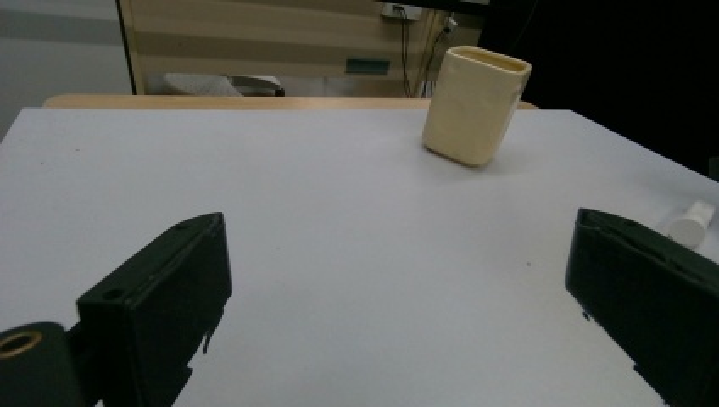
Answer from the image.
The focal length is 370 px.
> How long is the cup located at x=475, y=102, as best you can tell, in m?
About 0.132 m
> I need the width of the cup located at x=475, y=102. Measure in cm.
About 8.6 cm
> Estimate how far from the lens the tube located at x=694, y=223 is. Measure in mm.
About 354 mm
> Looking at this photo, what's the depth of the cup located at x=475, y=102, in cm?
About 37.3 cm
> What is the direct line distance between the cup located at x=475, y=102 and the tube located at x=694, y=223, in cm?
About 24.1 cm
